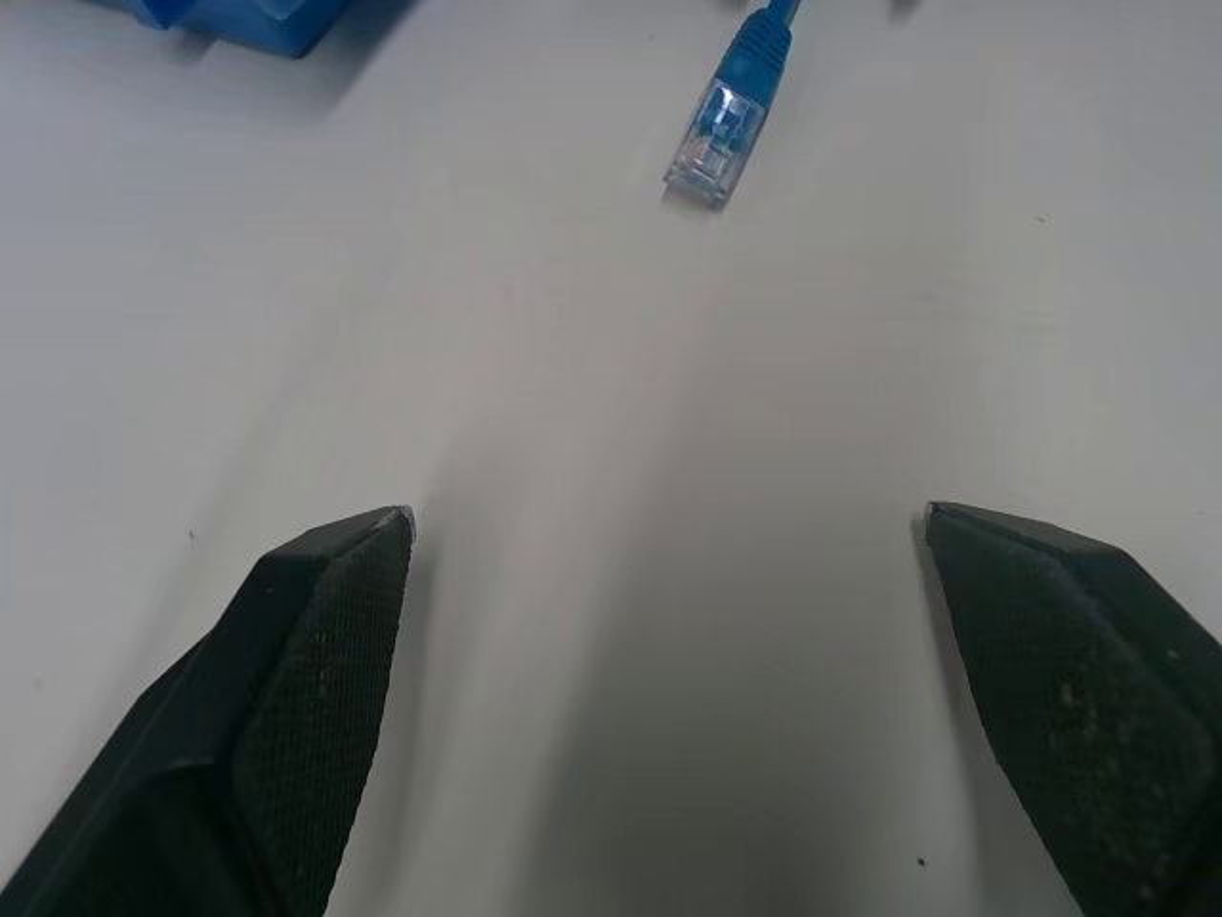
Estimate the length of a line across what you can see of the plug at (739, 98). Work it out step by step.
Actual span: about 1.2 cm
Edge pixels: (709, 84), (768, 112)
Span in the image = sqrt((768 - 709)^2 + (112 - 84)^2) = 65 px
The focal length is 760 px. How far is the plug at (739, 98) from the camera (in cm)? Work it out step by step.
Distance = focal length * actual span / span in the image = 760 * 1.2 / 65 = 14.0 cm
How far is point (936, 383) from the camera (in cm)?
11.3
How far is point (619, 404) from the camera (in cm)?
11.8
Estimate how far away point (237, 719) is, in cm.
5.8
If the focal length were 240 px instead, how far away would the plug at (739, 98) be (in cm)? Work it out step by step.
Distance = focal length * actual span / span in the image = 240 * 1.2 / 65 = 4.4 cm
